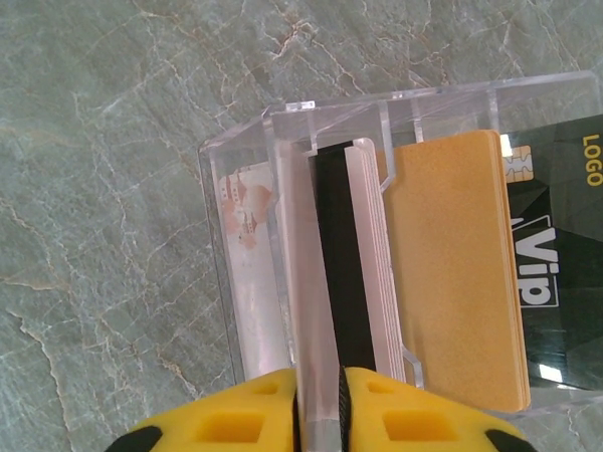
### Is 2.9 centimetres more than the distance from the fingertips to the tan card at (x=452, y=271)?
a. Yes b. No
b.

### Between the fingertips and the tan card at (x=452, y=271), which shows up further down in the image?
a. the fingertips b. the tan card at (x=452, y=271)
a.

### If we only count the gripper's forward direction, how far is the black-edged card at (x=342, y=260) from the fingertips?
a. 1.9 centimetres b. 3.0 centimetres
b.

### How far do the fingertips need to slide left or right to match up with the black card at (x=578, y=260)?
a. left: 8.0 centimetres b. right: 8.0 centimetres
b.

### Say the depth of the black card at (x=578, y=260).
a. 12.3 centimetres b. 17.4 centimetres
a.

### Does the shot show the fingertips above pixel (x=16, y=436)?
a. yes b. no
a.

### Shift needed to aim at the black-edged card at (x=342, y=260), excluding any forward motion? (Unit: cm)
right: 0.6 centimetres and up: 1.8 centimetres

